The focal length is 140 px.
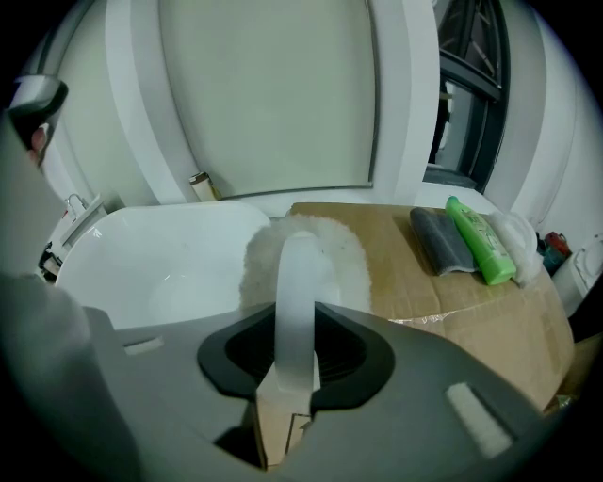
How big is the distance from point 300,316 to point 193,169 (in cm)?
76.5

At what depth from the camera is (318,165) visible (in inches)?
21.34

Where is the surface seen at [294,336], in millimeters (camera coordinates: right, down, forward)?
(-4, 63, 79)

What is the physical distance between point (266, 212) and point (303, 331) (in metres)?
0.537

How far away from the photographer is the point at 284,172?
1.888 ft

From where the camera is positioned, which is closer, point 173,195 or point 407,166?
point 407,166

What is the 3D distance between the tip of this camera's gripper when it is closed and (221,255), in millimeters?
570

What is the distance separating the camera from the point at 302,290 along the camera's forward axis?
0.085m

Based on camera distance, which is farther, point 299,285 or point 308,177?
point 308,177

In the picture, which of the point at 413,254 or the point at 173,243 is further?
the point at 173,243

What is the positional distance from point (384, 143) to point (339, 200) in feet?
0.885

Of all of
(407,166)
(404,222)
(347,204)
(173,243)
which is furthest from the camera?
(173,243)

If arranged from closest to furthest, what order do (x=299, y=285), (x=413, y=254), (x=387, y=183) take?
(x=299, y=285) → (x=413, y=254) → (x=387, y=183)

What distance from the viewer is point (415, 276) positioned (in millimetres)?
178

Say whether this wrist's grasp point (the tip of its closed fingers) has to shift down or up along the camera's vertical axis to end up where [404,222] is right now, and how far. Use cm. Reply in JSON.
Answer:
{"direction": "up", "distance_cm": 8.3}

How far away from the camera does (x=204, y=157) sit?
0.524 metres

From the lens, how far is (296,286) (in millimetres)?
86

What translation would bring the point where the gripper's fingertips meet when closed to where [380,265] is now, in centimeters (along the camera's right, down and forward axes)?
(13.0, -1.0, 9.7)

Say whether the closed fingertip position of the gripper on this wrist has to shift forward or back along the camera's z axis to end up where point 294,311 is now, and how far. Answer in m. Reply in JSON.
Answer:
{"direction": "back", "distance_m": 0.026}

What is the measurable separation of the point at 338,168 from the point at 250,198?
1.421ft

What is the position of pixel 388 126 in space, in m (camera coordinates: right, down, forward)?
(0.281, -0.357, 0.347)

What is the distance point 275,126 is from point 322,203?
38.4cm

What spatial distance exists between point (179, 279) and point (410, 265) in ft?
2.909

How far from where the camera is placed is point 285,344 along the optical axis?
7.8 cm

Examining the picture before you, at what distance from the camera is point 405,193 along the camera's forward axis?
403 millimetres

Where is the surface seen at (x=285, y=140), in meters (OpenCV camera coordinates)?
(-0.063, -0.369, 0.481)

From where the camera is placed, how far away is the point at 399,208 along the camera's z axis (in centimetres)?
28.3
